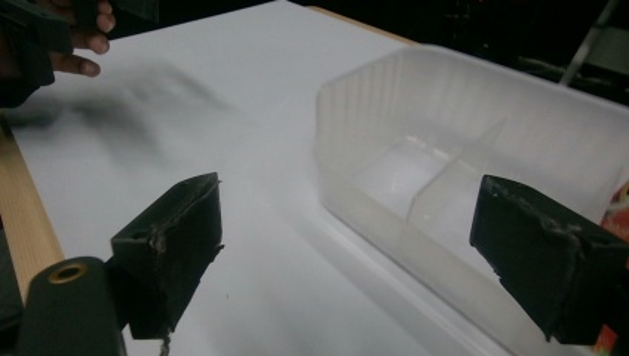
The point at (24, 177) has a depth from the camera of 28.1 cm.
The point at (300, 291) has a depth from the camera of 20.9 cm.
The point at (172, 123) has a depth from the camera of 34.3 cm.
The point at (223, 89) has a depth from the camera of 39.7 cm.
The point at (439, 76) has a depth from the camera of 27.3 cm.
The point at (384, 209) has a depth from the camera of 19.2 cm.
